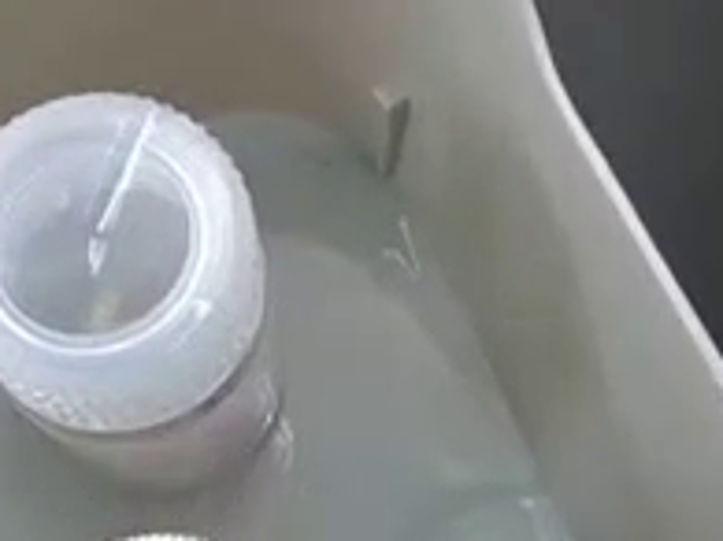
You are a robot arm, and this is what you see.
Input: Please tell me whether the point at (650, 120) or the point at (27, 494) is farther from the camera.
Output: point at (650, 120)
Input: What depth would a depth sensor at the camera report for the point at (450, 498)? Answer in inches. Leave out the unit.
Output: 6.7
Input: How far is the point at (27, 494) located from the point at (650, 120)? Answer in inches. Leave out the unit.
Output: 4.2
